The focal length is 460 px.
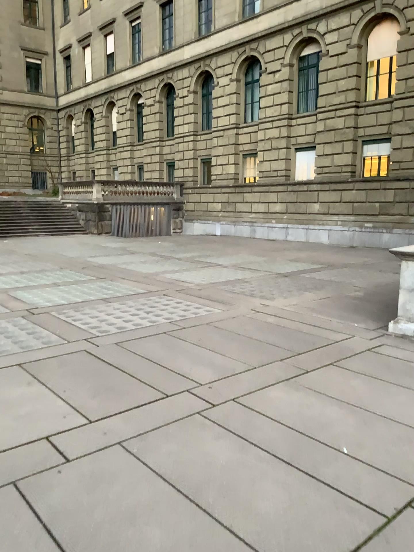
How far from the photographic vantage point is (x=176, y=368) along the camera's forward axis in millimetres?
4750

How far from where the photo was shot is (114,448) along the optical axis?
3.21 meters

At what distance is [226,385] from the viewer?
4.32 meters

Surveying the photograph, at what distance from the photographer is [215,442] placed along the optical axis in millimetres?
3318

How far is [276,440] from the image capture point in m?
3.36

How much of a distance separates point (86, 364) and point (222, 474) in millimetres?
2344

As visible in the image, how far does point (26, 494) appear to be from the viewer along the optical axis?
2.68 metres

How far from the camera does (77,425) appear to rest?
11.6 ft

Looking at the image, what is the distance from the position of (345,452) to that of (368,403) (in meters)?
0.90

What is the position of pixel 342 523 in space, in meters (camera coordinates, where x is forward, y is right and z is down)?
(2.47, 0.74, 1.37)

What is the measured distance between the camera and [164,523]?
2453mm

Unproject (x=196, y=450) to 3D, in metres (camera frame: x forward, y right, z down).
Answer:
(3.20, -0.07, 1.26)

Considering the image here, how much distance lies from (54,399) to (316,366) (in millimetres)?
2627

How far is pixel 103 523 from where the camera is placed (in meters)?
2.45

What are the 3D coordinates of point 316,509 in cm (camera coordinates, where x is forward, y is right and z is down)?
(260, 63, 136)
